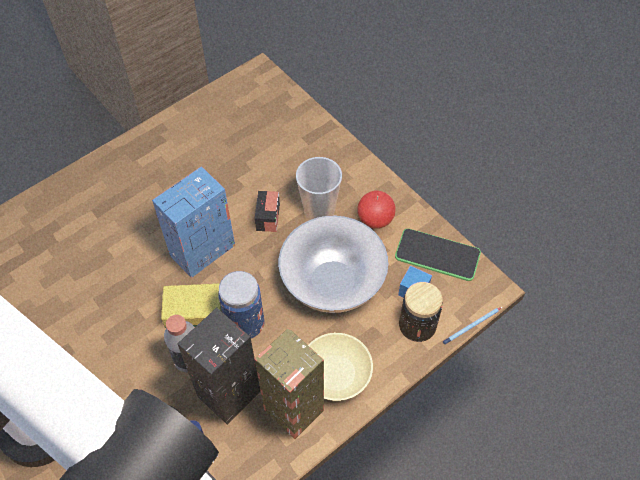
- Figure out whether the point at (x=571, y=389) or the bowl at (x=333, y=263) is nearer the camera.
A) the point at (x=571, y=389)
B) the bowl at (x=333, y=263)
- B)
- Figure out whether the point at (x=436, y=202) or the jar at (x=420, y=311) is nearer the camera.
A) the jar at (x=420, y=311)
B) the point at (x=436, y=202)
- A)
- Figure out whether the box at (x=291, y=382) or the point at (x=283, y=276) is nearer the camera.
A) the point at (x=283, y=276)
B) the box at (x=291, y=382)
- B)
